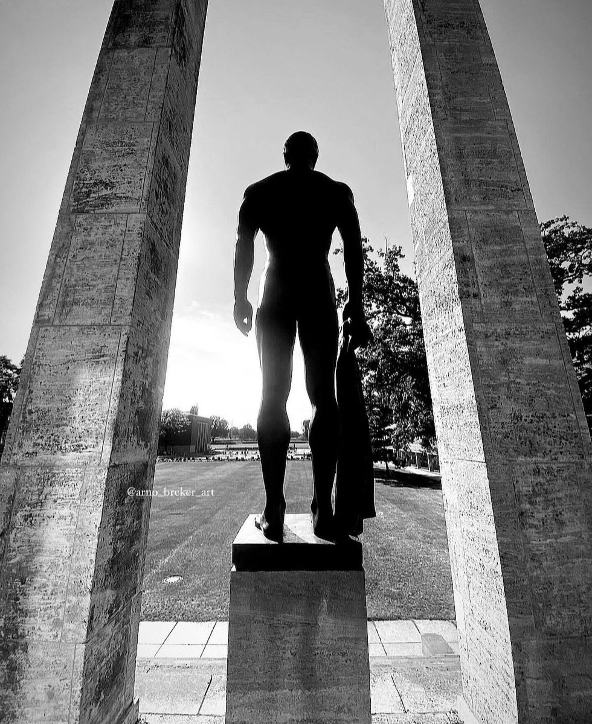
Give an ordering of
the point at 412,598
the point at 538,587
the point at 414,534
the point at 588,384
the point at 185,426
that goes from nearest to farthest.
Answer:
the point at 538,587 → the point at 412,598 → the point at 414,534 → the point at 588,384 → the point at 185,426

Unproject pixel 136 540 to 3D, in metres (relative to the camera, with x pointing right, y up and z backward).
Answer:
(-1.26, -1.41, -2.75)

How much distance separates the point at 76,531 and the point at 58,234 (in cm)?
238

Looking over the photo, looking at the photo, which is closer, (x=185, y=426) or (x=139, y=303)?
(x=139, y=303)

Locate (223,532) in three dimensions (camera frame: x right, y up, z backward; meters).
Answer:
(-2.28, -5.40, -11.05)

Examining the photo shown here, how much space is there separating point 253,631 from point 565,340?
10.6ft

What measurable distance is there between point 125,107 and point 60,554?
391 cm

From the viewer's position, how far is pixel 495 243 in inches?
122

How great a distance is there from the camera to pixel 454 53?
12.6 feet

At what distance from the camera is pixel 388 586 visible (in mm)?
6711

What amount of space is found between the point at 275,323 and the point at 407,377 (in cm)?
1743

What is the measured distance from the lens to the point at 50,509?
2.35m

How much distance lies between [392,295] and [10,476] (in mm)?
19771

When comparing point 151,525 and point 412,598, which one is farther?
point 151,525

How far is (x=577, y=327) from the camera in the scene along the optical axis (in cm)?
1730

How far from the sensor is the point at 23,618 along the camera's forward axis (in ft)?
7.24

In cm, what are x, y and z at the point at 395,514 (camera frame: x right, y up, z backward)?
(392, -603, -1377)

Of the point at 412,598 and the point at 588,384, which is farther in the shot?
the point at 588,384

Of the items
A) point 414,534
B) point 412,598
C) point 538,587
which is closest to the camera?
point 538,587

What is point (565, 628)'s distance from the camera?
92.7 inches

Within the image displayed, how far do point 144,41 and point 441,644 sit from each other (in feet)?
24.8

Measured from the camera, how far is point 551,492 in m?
2.56

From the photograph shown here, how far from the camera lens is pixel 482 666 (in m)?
2.58
